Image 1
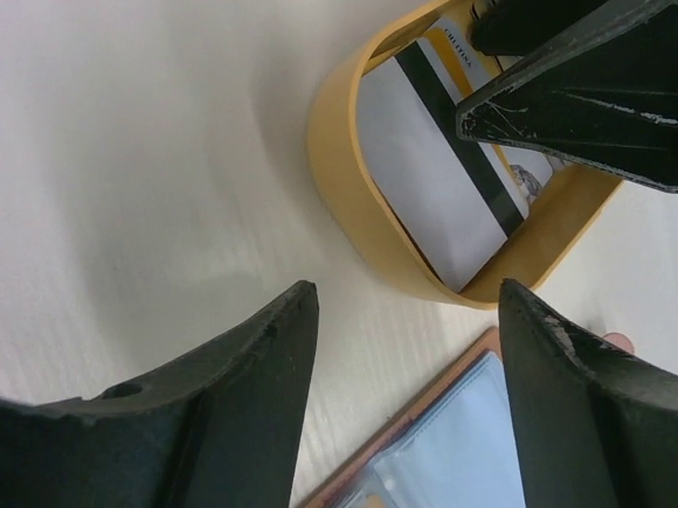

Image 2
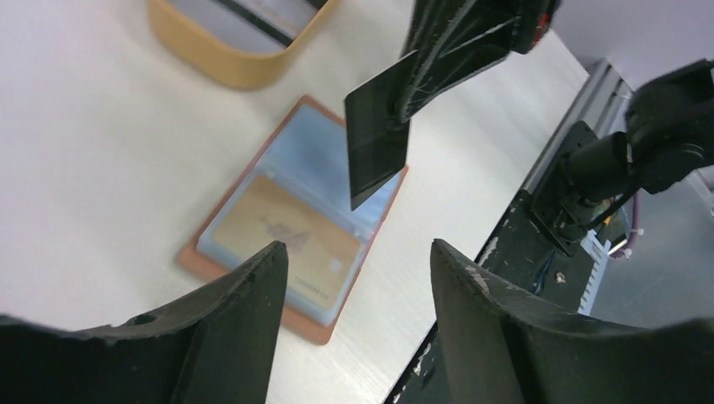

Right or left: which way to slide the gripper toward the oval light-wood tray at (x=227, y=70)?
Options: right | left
left
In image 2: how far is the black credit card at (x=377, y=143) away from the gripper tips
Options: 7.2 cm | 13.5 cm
7.2 cm
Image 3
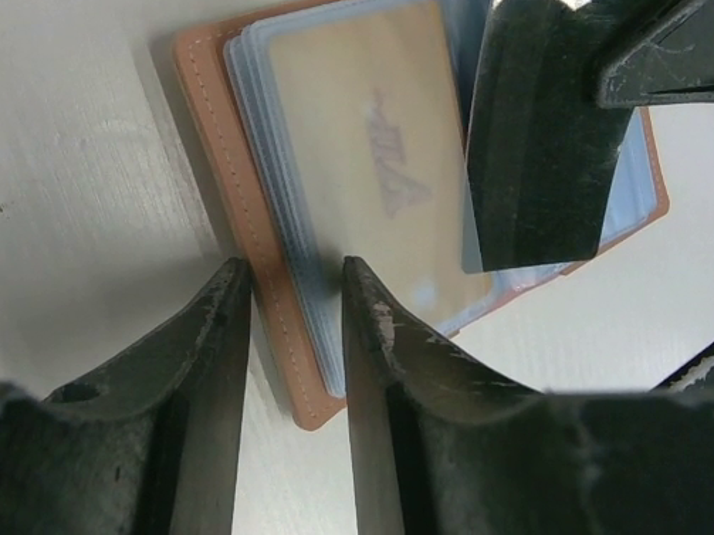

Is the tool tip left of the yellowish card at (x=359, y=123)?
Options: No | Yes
Yes
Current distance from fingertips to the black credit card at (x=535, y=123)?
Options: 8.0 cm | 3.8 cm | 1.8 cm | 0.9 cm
8.0 cm
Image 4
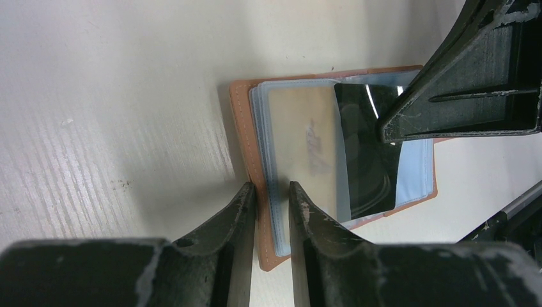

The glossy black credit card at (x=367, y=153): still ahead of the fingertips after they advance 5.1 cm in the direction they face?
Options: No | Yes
No
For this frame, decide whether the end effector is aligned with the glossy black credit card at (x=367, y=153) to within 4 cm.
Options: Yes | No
No
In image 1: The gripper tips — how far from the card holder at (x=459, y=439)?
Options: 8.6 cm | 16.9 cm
8.6 cm
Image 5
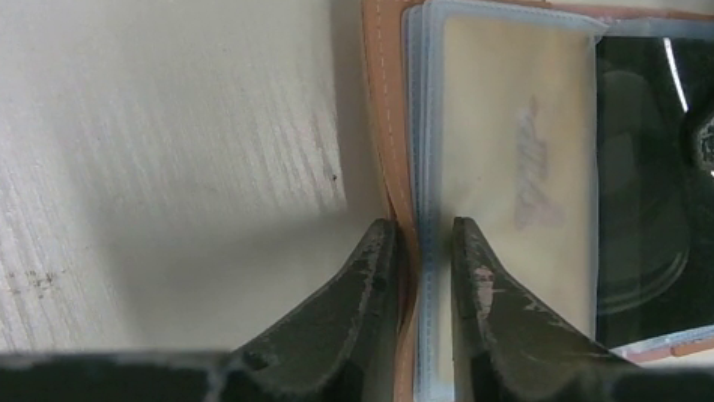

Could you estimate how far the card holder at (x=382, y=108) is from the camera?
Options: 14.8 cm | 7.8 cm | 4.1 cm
14.8 cm
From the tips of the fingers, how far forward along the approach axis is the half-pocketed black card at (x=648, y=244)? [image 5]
1.5 cm.
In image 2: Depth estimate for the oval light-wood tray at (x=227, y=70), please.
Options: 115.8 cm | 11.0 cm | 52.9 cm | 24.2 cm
24.2 cm
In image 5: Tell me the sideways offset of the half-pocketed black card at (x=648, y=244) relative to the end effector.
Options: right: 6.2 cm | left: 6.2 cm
right: 6.2 cm
